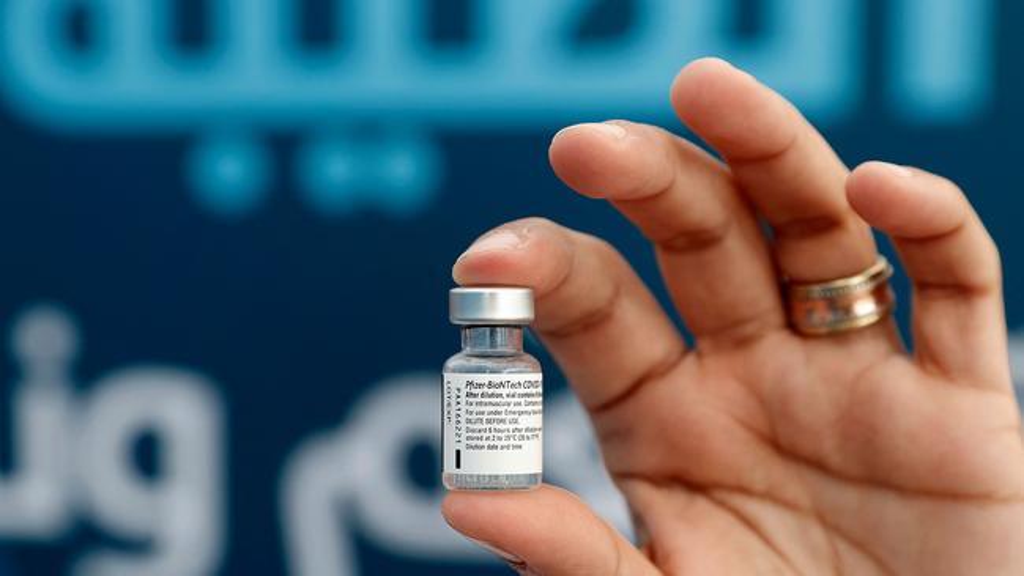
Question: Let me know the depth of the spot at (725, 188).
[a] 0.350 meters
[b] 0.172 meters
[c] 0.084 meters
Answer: a

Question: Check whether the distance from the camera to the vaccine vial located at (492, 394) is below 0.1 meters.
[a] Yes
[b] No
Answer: b

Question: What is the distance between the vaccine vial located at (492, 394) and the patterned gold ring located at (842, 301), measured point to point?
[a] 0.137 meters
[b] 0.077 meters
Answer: b

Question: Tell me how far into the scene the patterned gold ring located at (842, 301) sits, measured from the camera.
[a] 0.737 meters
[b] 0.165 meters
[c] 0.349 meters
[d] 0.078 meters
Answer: c

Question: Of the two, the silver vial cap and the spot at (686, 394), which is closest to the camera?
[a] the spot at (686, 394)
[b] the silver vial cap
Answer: b

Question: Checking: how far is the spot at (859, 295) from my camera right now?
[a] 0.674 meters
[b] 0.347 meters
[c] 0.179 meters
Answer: b

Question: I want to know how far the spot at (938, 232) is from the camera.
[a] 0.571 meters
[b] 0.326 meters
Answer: b

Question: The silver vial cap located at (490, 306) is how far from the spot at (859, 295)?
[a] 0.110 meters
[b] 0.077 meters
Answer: b

